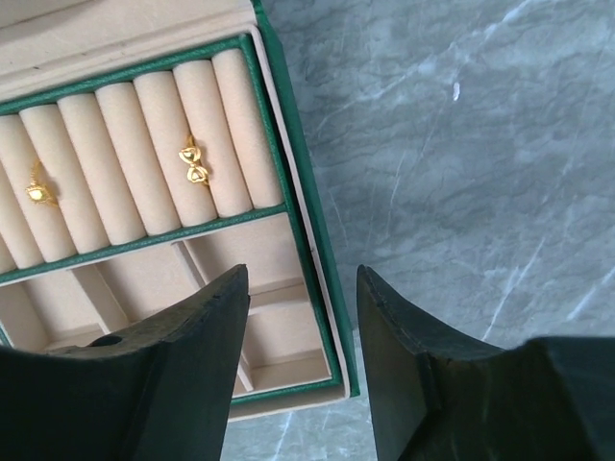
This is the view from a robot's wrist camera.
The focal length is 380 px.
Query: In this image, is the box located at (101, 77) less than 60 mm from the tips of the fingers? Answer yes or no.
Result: no
